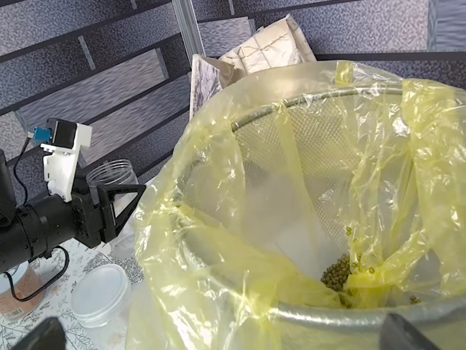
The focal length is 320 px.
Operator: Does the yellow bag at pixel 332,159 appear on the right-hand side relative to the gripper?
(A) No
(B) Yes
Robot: (B)
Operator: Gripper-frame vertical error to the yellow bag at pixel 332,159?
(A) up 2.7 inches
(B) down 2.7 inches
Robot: (B)
